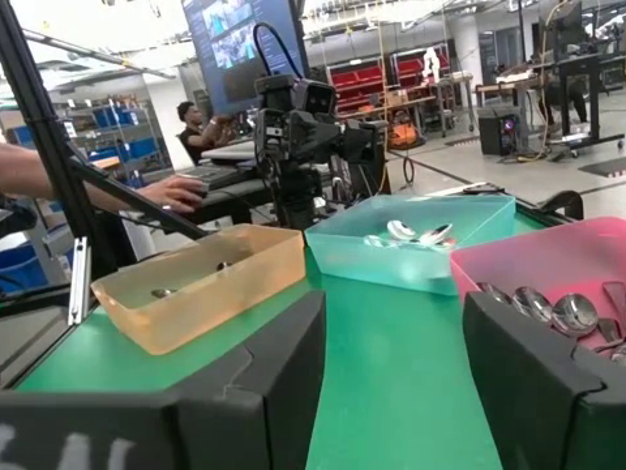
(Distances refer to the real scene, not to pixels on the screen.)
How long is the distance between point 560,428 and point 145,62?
5.40 meters

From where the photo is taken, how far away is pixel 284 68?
1144 millimetres

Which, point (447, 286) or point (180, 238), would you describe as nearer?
point (447, 286)

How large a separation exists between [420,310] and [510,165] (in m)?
3.69

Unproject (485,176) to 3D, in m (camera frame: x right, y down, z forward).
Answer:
(1.498, -0.503, 3.525)

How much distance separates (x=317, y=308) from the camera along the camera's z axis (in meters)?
0.09

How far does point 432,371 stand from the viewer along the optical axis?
37.9 cm

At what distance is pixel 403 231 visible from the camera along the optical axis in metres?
0.62

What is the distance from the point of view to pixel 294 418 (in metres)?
0.07

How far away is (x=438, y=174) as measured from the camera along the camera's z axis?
387.1 centimetres

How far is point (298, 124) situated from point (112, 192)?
36.8cm

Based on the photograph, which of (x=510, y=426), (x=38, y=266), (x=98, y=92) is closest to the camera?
(x=510, y=426)

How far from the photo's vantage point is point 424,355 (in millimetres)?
403

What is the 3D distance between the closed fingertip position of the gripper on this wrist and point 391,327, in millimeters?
372

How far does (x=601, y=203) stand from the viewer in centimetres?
251.4

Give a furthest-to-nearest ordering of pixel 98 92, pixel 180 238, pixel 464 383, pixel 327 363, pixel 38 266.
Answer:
pixel 98 92 → pixel 38 266 → pixel 180 238 → pixel 327 363 → pixel 464 383

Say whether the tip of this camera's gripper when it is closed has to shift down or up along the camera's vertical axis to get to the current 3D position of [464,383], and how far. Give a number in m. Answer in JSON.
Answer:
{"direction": "down", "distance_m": 0.110}

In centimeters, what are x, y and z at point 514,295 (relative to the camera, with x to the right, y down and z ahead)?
(20.4, 6.1, 40.8)

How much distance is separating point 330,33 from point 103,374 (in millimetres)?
4822

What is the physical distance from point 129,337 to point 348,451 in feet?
1.29

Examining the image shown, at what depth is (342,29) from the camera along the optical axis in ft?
15.37

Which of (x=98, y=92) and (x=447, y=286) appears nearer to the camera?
(x=447, y=286)

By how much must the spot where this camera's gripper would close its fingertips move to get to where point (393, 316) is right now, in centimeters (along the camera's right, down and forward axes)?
(7.3, 7.5, 37.5)

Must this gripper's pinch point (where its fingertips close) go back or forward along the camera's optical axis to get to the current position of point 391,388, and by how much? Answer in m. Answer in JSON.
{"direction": "forward", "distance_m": 0.266}

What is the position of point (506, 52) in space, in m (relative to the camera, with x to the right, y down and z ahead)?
(2.258, -2.123, 4.705)

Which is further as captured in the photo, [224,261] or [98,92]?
[98,92]

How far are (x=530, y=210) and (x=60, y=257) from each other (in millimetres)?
2294
